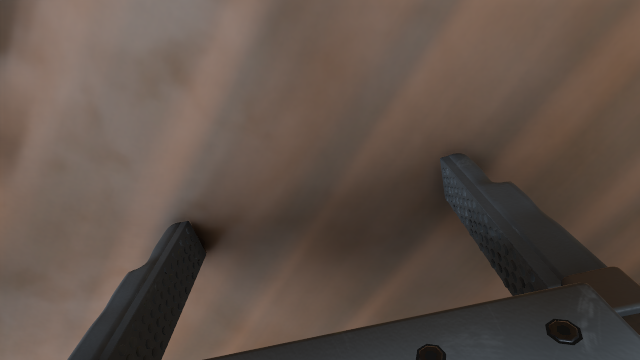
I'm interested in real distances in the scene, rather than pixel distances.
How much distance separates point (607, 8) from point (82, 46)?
0.599ft

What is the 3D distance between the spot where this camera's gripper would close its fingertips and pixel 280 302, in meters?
0.058

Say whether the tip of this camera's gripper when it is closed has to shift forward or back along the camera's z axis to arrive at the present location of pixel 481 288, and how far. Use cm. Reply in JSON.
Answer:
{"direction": "forward", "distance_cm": 2.2}

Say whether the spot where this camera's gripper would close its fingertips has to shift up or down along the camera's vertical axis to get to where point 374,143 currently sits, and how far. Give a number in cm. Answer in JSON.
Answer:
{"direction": "up", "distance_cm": 2.7}

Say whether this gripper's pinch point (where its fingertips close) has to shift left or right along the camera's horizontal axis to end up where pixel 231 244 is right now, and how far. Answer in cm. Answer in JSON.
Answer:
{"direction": "left", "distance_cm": 3.9}

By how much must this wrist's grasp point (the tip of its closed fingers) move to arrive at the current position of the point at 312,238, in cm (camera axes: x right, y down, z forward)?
(-0.2, 1.4, 0.7)

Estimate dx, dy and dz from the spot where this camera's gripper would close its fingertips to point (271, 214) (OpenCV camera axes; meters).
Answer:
(-0.020, 0.003, 0.001)

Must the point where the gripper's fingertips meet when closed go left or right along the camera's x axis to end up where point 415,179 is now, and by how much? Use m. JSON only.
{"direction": "right", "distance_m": 0.042}

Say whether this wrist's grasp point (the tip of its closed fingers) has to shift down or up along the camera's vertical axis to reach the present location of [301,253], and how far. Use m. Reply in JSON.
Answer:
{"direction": "down", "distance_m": 0.022}

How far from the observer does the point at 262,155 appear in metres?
0.143

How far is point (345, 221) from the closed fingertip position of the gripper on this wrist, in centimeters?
1.5

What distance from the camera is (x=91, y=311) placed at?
0.179 meters

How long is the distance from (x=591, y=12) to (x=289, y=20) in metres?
0.104

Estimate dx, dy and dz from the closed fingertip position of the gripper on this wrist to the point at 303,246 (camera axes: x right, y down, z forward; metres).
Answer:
(-0.006, 0.018, 0.009)

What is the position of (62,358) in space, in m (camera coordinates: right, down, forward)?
(-0.142, 0.099, 0.194)

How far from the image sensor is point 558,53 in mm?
127

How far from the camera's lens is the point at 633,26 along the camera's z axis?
0.405ft

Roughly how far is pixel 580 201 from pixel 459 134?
0.067 metres

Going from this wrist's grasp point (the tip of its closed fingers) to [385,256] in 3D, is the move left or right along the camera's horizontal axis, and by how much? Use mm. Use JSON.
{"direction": "right", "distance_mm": 33}

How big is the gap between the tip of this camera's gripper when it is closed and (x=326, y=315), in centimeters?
6.5
